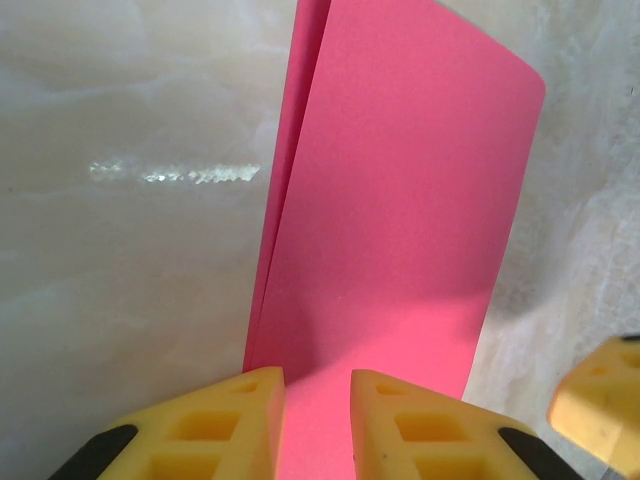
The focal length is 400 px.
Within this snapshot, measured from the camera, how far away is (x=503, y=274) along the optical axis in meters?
0.158

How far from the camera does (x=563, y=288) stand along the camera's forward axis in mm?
206

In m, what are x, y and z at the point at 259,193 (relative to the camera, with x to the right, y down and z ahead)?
(-0.011, -0.010, 0.081)

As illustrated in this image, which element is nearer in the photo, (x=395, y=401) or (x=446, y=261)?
(x=395, y=401)

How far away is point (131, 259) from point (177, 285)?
0.033 feet

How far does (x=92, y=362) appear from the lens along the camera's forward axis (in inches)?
2.66

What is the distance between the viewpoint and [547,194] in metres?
0.170

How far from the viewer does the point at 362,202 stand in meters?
0.100

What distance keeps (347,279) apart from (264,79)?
2.03 inches

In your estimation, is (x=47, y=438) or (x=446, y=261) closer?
(x=47, y=438)

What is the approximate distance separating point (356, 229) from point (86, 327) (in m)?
0.063

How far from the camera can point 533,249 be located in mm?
172

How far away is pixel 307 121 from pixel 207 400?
0.060 metres

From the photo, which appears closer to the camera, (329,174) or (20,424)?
(20,424)

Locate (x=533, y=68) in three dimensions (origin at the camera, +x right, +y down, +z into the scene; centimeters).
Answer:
(7.9, -6.3, 14.1)

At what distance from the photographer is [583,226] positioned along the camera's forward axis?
0.206m

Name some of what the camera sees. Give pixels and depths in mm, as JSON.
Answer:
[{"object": "paper", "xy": [400, 200], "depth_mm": 108}]

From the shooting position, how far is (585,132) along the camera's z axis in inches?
7.18
